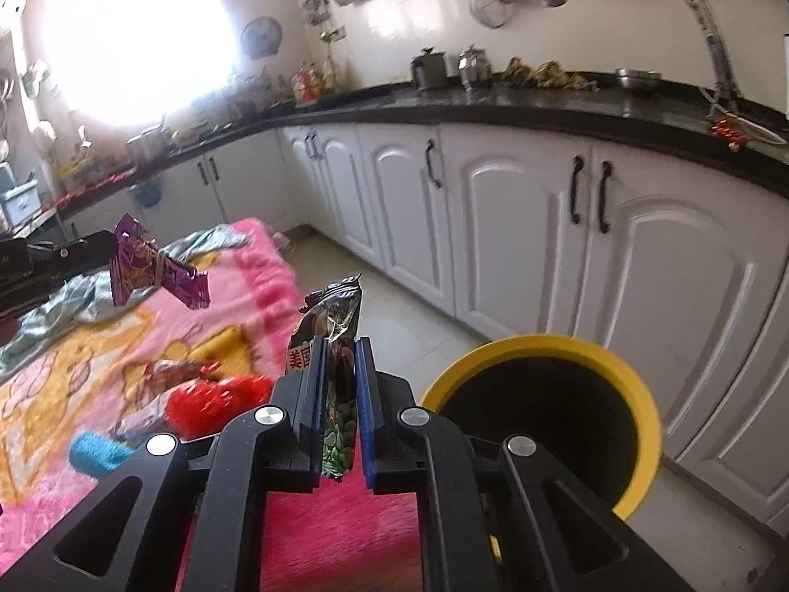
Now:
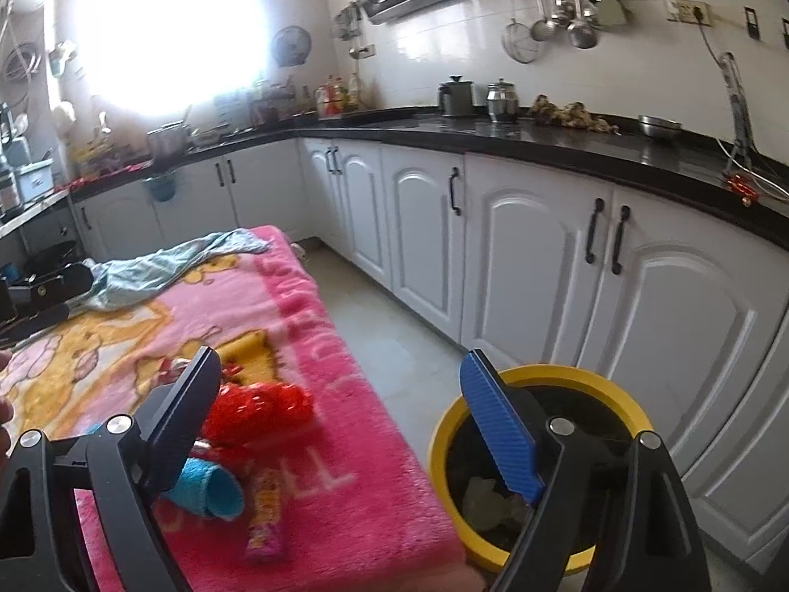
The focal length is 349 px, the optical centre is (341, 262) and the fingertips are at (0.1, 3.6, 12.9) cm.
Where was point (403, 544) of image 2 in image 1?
[376, 535]
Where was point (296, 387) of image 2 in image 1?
[267, 379]
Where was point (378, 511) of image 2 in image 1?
[351, 500]
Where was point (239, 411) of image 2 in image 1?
[205, 407]
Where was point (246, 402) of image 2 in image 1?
[213, 398]
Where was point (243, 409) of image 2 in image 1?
[208, 406]
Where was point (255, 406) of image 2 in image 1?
[223, 402]
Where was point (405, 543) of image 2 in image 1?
[377, 533]
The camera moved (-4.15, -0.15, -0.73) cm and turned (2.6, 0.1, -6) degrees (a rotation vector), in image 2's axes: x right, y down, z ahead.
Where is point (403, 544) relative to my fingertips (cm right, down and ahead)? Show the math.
In image 1: (376, 535)
Lens distortion: too large to triangulate
Estimated depth ≈ 19.0 cm
Right of the camera ≈ 4.6 cm
Down from the camera ≈ 20.6 cm
From the fingertips = (right, down, depth) − fingertips = (4.6, 20.6, 19.0) − (0.1, 3.6, 12.9) = (4.5, 17.0, 6.1) cm
Would closing now pinch that exact spot? no
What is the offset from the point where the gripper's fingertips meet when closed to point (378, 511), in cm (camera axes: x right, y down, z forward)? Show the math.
In image 1: (351, 500)
Lens distortion: too large to triangulate
Estimated depth ≈ 22.1 cm
Right of the camera ≈ 2.9 cm
Down from the camera ≈ 19.4 cm
From the fingertips = (right, down, depth) − fingertips = (2.9, 19.4, 22.1) − (0.1, 3.6, 12.9) = (2.8, 15.8, 9.2) cm
Would closing now pinch that exact spot? no
